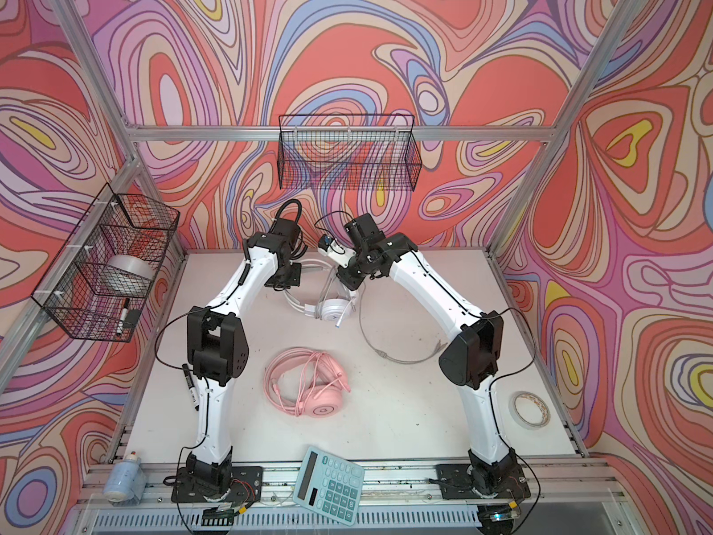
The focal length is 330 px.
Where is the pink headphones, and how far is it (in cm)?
(329, 383), 77.4 cm
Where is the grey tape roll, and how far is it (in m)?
(127, 274), 0.712 m
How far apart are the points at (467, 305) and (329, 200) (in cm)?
68.3
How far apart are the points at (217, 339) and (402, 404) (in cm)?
53.7
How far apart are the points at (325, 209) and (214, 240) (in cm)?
44.0
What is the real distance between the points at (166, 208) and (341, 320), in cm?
54.3
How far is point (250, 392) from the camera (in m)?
0.889
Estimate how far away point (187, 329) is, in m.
0.561
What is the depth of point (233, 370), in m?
0.568
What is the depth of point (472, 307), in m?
0.569
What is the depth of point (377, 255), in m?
0.648
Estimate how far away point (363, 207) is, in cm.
116.0
